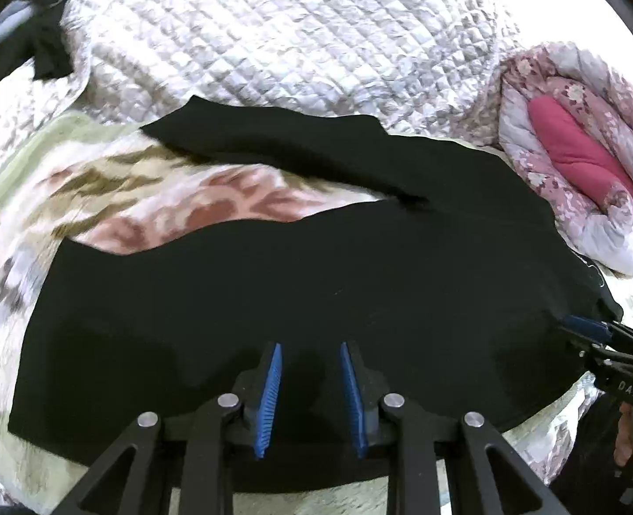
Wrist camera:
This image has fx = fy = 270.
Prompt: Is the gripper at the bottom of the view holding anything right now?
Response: No, its blue-padded jaws are open with nothing gripped between them, above the black cloth.

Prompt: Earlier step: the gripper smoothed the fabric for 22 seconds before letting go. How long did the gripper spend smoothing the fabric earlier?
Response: It smoothed the fabric for 22 seconds.

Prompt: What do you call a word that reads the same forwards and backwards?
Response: A palindrome

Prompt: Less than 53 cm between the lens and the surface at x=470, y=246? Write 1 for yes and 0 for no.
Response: 1

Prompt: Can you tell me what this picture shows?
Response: A black garment, apparently a pair of trousers, lies spread on a floral blanket over a shiny quilted cover, with an open blue-padded gripper in front and part of another gripper at the right.

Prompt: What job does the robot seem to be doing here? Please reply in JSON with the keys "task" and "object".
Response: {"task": "apparently spreading out or folding clothing", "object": "black garment"}

